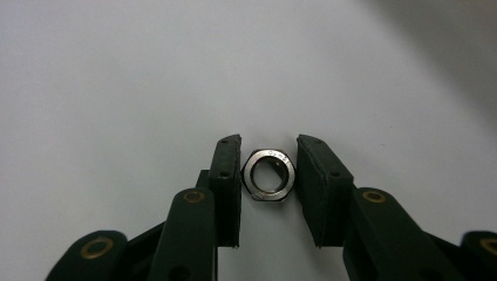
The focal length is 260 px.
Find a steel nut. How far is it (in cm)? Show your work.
Location: (271, 156)
Endpoints: (243, 175), (294, 175)
Size in the image = 294 − 243 = 51 px
True size ≈ 1.7 cm
Depth = focal length × true size / size in the image = 260 × 1.7 / 51 = 8.7 cm
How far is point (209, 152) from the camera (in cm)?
11.7
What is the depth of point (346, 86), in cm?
11.8
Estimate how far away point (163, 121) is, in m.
0.122
